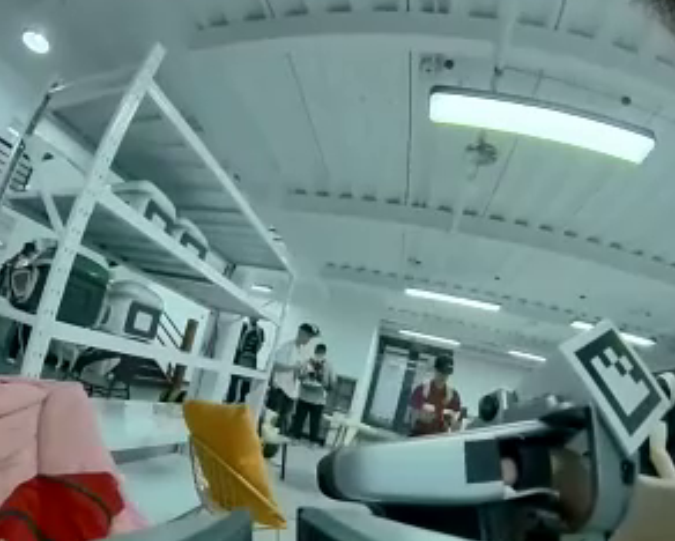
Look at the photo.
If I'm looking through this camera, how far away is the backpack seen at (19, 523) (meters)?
0.35
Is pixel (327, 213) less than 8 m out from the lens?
yes
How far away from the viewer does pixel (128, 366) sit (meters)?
1.93
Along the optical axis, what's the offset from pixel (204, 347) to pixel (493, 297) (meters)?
2.00
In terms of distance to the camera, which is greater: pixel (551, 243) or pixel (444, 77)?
pixel (551, 243)
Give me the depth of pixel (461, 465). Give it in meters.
0.14
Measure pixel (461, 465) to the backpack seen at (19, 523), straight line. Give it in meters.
0.73
